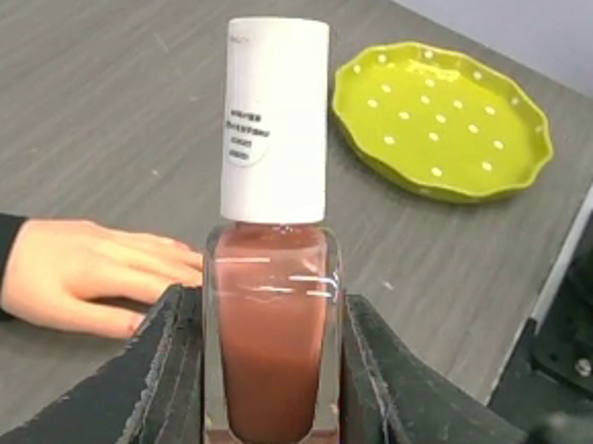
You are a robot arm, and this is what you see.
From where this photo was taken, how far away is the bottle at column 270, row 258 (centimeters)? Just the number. 11
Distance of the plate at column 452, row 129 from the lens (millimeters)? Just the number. 701
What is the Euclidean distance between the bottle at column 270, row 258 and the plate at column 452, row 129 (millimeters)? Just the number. 614
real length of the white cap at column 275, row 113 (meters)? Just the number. 0.03
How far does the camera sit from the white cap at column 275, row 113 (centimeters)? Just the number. 11
